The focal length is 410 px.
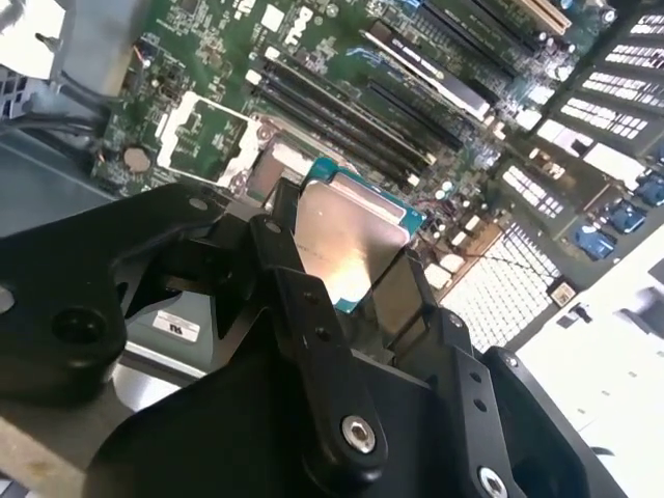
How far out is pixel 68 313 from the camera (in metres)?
0.06

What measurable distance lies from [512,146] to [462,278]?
11.5 cm

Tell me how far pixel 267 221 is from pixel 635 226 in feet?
0.73

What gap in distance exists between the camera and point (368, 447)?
61 millimetres

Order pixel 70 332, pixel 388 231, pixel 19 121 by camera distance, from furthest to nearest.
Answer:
pixel 19 121 > pixel 388 231 > pixel 70 332

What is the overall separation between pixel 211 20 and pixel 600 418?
0.65m

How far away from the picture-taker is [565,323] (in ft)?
0.76

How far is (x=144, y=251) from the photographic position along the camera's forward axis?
84mm

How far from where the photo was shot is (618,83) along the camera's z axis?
26.5 cm

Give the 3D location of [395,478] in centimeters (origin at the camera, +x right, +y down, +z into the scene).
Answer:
(1.0, 3.6, 6.4)

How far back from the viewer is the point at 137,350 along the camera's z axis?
0.24 metres

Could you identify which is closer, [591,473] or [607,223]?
[591,473]

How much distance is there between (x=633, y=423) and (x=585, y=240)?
1.543ft

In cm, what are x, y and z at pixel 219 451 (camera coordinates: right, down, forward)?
(-1.6, 2.9, 5.9)

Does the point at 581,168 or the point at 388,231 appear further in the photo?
the point at 581,168

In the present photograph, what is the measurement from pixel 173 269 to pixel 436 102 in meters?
0.27

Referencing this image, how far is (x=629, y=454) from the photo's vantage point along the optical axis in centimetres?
58.6

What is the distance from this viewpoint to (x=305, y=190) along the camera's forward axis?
0.445 ft

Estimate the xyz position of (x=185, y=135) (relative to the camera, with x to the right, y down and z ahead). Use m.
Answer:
(-0.116, -0.090, 0.326)

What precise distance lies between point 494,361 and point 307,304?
5.8cm

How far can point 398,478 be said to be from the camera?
6.5 centimetres

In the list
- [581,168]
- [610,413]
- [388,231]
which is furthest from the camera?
[610,413]

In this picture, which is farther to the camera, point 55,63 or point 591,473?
point 55,63
